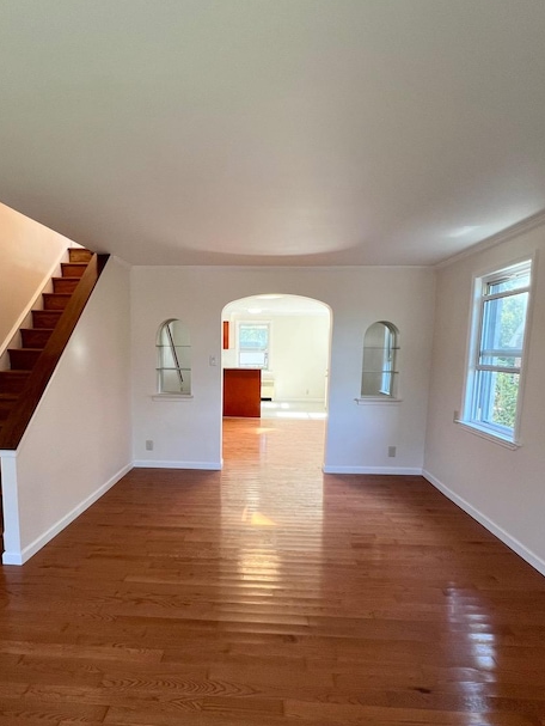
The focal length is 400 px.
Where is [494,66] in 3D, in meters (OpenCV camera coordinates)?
(0.72, -0.96, 1.49)

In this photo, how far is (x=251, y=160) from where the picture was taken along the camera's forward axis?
6.90ft

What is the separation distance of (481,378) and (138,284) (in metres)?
3.83

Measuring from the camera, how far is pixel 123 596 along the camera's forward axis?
2.25 m

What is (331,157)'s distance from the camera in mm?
2097

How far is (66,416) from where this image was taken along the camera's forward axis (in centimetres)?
318

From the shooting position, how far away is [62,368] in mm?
3107

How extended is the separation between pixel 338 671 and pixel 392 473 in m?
3.43

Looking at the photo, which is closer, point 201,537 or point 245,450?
point 201,537

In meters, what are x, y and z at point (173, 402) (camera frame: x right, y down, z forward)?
(-1.24, 0.51, 4.90)

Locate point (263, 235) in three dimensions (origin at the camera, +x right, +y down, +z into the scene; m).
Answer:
(-0.09, -1.02, 3.42)

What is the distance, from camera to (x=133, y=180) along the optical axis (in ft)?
7.60

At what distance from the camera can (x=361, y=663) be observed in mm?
1850

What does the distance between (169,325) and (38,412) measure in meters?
2.52

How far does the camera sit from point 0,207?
375 centimetres

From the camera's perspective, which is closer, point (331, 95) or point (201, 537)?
point (331, 95)

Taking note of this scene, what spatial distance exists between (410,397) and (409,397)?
0.01 meters

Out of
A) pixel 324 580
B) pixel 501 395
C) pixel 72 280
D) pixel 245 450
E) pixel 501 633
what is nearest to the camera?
pixel 501 633

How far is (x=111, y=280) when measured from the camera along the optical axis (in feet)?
13.7

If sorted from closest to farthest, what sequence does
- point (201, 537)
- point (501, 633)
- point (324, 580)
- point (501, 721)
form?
point (501, 721) < point (501, 633) < point (324, 580) < point (201, 537)

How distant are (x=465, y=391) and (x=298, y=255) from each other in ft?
6.96

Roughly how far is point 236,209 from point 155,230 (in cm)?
84

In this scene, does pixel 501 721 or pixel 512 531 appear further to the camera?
pixel 512 531
